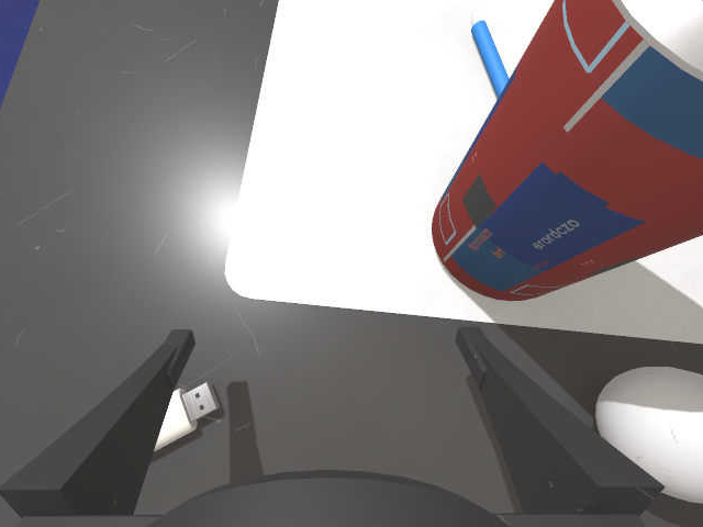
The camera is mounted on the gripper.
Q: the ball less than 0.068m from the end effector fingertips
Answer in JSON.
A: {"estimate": false}
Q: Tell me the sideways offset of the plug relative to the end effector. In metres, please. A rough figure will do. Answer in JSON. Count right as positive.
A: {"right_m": -0.06}
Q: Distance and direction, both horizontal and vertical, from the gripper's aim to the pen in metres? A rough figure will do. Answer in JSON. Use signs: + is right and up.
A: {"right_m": 0.09, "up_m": 0.09}
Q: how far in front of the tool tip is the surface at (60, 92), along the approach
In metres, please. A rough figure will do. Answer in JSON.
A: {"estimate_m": 0.14}
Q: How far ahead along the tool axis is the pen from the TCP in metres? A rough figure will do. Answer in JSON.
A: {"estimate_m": 0.13}
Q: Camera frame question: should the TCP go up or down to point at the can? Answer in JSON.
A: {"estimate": "up"}
